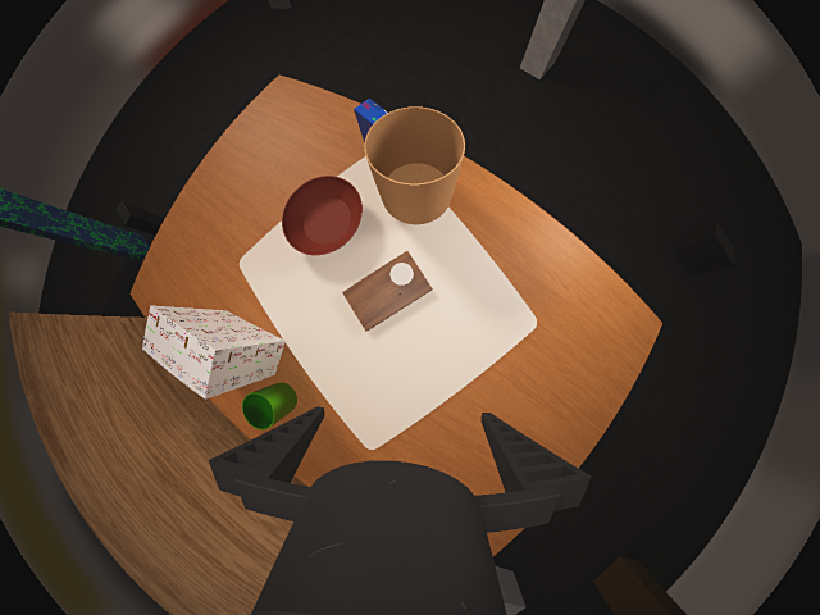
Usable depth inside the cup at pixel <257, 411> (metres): 0.090
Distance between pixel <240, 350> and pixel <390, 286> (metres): 0.262
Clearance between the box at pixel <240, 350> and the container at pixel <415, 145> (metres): 0.300
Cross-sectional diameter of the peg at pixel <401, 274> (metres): 0.038
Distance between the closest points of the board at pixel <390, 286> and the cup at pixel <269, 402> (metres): 0.183
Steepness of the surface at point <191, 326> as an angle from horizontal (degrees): 89
